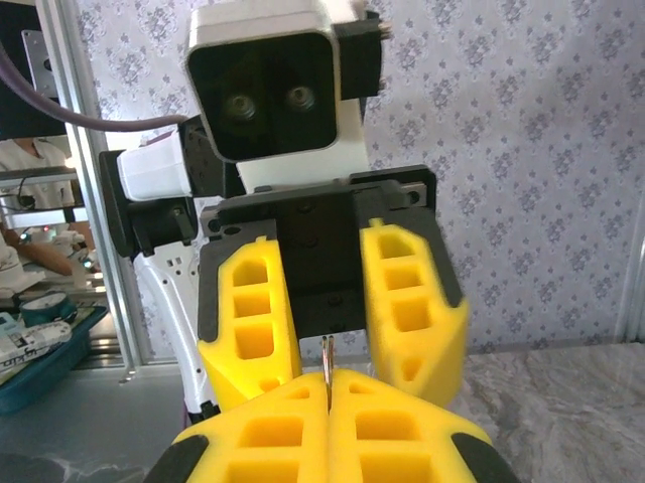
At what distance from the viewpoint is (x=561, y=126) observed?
2.296 ft

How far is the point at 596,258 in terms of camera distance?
30.64 inches

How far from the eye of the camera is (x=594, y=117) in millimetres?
697

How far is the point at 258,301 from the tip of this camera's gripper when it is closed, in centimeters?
3.8

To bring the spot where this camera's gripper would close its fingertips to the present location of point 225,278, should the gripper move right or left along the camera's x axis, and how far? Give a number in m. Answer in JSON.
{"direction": "left", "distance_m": 0.032}

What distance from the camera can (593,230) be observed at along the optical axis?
0.76 metres

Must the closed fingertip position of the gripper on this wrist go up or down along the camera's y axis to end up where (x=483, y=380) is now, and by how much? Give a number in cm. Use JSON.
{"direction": "down", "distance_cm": 20.9}

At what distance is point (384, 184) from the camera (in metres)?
0.15

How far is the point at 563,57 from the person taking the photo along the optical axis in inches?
26.26

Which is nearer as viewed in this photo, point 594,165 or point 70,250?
point 594,165

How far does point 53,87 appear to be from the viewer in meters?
0.70

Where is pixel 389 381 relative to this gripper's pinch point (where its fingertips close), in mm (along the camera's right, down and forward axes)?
(16, 0, 7)

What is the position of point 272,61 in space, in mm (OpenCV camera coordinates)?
(-15, -52, 113)

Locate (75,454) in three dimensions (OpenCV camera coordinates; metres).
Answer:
(-0.367, 0.314, 0.574)

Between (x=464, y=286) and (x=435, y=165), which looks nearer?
(x=435, y=165)

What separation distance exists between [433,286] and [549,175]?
0.73 metres

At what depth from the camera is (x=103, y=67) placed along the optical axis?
2.112ft

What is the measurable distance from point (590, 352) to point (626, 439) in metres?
0.22

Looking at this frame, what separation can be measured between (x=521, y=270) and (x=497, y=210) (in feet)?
0.45

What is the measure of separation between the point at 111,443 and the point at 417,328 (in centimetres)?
65.4

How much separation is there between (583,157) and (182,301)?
2.388 feet

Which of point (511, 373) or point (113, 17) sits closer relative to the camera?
point (113, 17)

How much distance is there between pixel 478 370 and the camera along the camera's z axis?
0.71 meters

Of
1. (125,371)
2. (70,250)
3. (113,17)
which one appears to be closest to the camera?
(113,17)

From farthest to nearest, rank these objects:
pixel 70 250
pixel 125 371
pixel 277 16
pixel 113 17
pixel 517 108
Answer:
pixel 70 250 → pixel 125 371 → pixel 517 108 → pixel 113 17 → pixel 277 16

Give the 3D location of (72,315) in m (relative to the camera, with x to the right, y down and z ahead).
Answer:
(-0.522, 0.153, 0.808)

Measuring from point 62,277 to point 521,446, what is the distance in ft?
4.04
